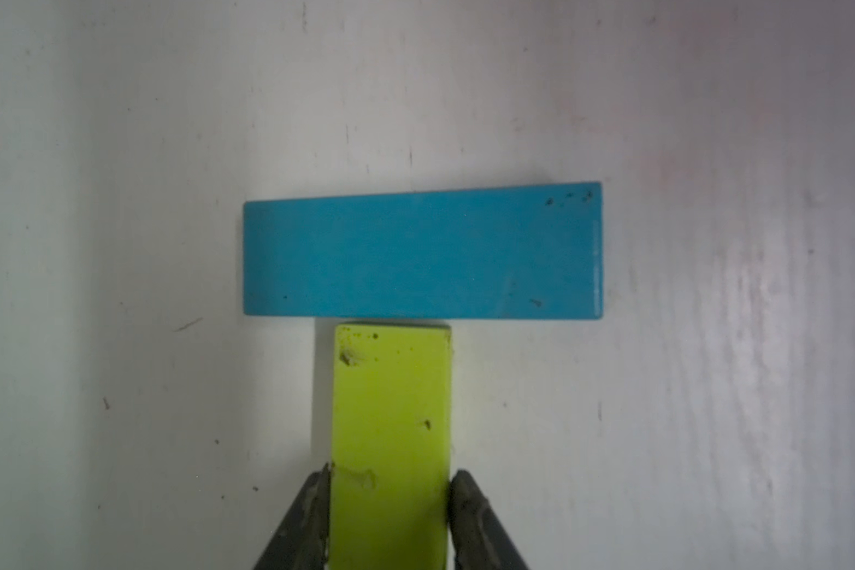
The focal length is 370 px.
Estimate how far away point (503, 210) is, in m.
0.086
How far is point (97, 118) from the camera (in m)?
0.127
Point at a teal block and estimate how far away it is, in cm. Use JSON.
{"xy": [420, 250], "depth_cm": 9.0}
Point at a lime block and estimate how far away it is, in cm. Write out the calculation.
Position in the image: (391, 412)
Opposite edges: (329, 460), (450, 464)
Span in pixels = √((450 - 329)² + (464 - 460)²) = 121 px
Real span ≈ 2.8 cm
Depth = focal length · real span / span in pixels = 370 · 2.8 / 121 = 8.6 cm
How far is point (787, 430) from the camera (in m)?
0.086
